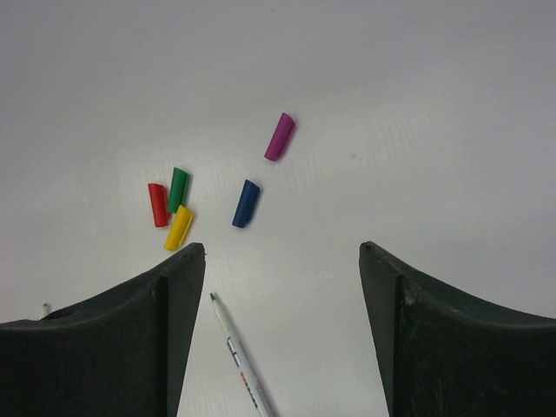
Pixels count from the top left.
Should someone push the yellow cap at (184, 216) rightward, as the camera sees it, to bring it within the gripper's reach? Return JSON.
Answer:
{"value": "yes"}
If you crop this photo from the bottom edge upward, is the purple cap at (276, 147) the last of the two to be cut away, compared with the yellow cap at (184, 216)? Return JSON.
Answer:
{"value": "yes"}
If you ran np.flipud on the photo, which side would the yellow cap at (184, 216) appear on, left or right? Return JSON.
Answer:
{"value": "left"}
